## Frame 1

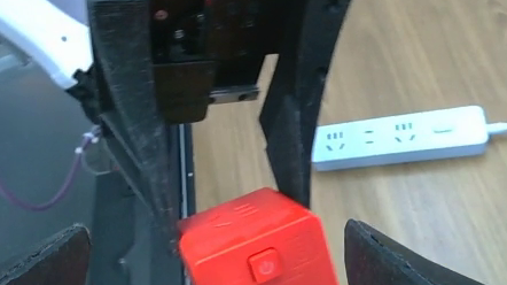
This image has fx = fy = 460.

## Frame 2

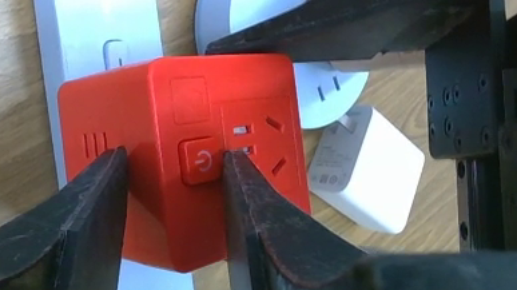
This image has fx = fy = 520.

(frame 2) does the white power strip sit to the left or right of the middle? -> left
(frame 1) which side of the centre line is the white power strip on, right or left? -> right
